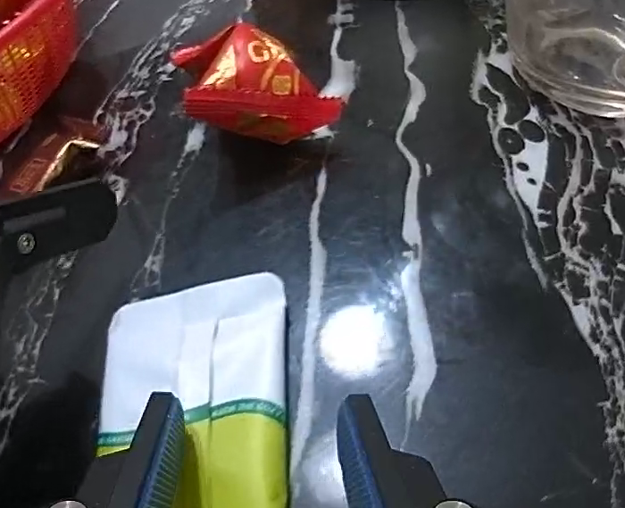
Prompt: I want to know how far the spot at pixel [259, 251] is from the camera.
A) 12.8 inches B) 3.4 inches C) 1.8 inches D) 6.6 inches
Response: D

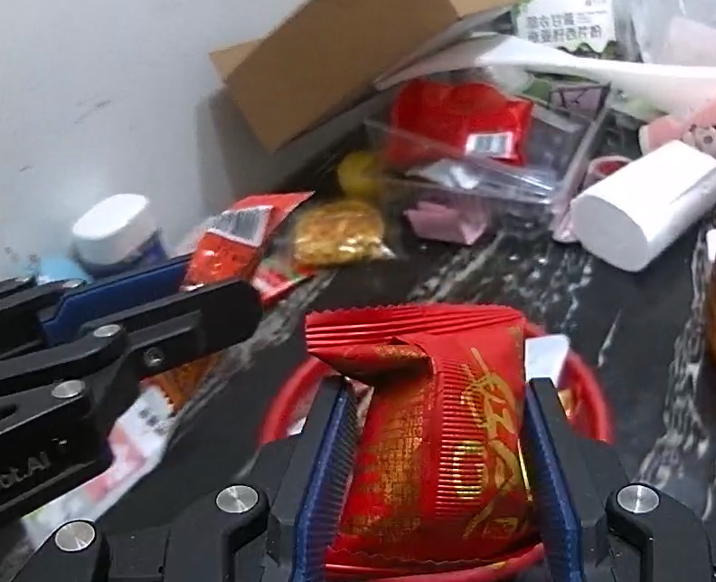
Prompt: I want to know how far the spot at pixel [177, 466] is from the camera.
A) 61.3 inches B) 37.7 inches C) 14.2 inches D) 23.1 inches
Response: C

